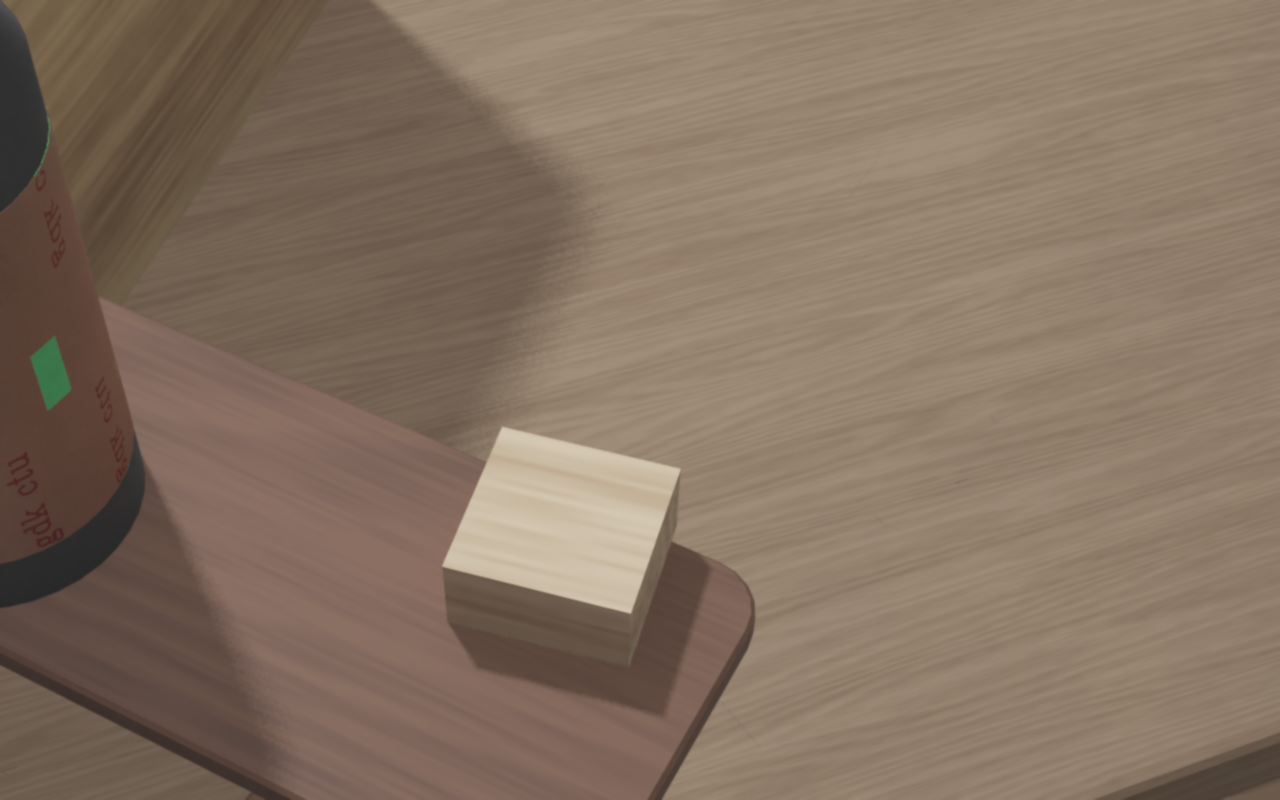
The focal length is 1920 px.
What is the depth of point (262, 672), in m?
0.39
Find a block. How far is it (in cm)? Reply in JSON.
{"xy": [562, 546], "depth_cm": 39.2}
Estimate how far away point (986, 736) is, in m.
0.55
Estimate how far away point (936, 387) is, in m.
0.64
